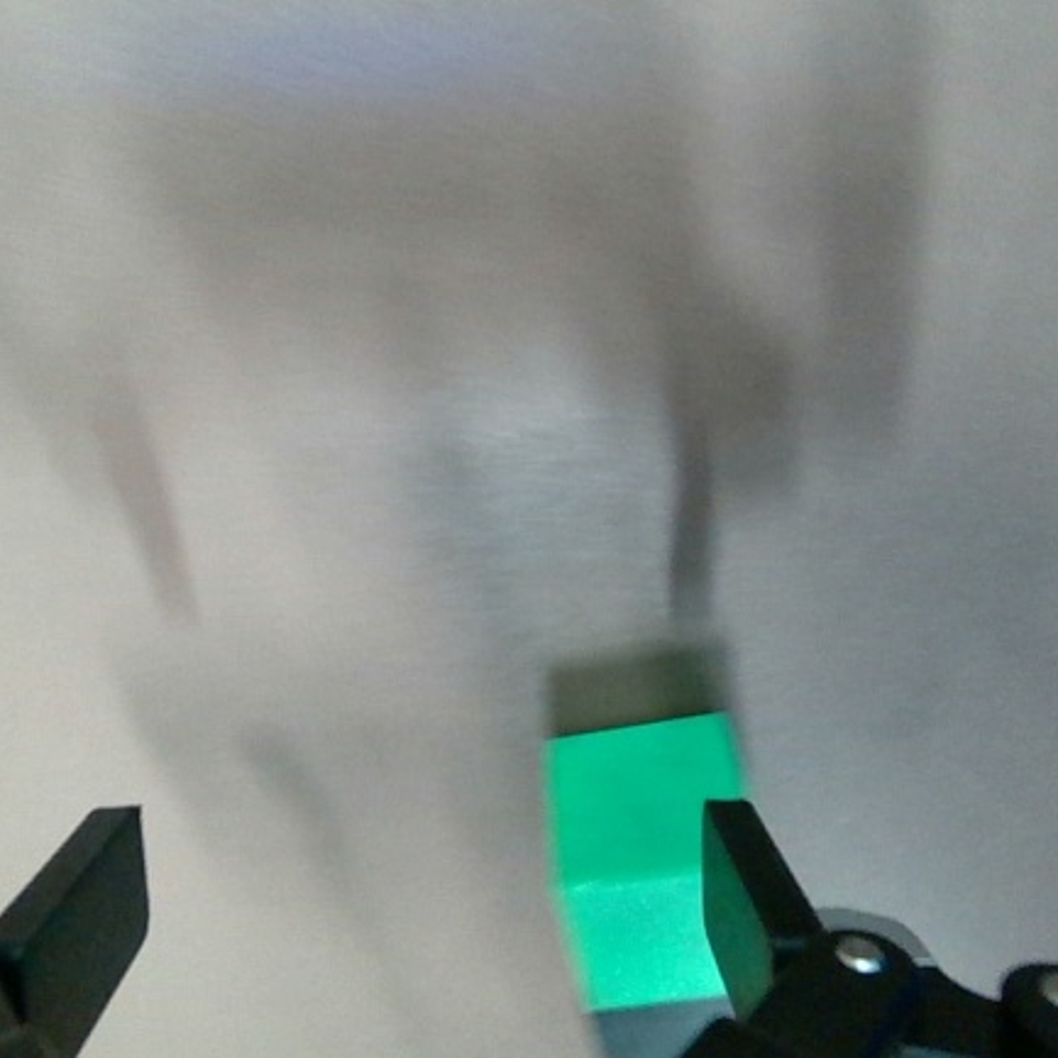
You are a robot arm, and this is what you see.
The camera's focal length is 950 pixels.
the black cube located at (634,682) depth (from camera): 18 cm
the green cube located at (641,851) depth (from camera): 16 cm
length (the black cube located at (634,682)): 3 cm
